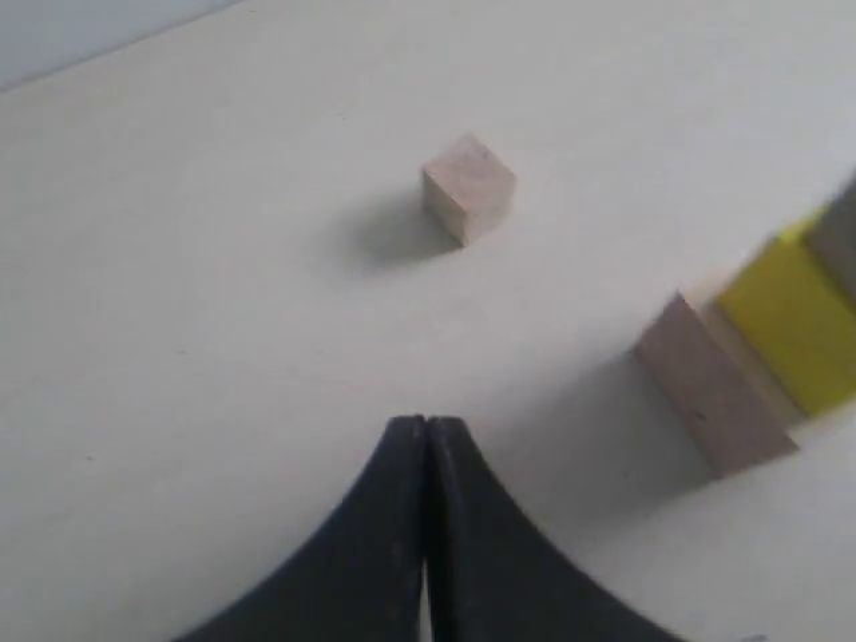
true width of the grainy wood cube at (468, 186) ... 4.8 cm
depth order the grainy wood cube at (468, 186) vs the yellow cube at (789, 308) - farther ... The grainy wood cube
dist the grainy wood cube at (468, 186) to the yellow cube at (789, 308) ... 17.3 cm
